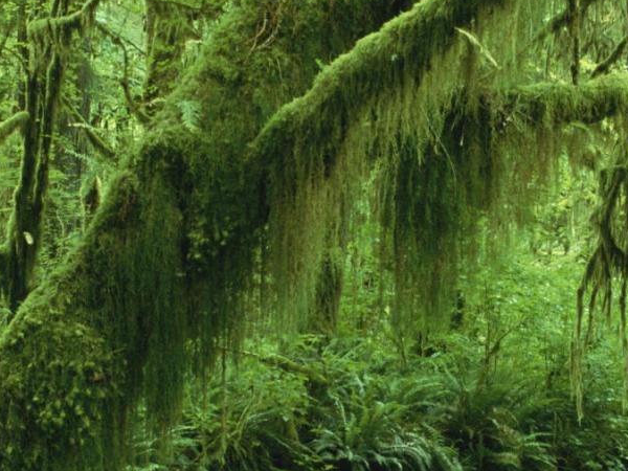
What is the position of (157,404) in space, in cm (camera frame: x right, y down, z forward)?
(-78, 84, 628)

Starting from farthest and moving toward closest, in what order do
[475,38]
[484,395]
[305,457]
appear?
[484,395], [305,457], [475,38]

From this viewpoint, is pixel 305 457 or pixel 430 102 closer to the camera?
pixel 430 102

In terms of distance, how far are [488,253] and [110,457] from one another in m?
2.28

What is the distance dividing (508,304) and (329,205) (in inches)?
522

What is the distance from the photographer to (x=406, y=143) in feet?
21.7

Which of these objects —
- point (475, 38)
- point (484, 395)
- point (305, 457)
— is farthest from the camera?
point (484, 395)

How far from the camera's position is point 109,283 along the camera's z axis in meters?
6.18

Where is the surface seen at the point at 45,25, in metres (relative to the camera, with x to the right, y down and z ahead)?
(-2.12, -1.66, 10.10)

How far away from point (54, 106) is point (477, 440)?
9485 millimetres

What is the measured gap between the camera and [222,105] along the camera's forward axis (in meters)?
6.38

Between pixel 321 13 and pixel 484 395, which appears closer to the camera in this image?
pixel 321 13

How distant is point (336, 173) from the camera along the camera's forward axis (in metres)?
6.21

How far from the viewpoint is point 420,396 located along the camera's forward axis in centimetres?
1755

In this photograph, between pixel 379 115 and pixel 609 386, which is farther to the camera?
pixel 609 386

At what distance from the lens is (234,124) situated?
6357 mm

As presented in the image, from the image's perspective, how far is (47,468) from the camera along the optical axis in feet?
20.1

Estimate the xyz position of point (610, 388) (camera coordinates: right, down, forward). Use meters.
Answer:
(4.61, 2.38, 19.19)

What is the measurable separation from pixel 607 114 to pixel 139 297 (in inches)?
103

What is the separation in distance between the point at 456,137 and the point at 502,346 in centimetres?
1267

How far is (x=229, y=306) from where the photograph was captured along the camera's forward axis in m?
6.38

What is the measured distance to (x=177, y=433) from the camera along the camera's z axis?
11.6 meters

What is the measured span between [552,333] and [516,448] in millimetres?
2710
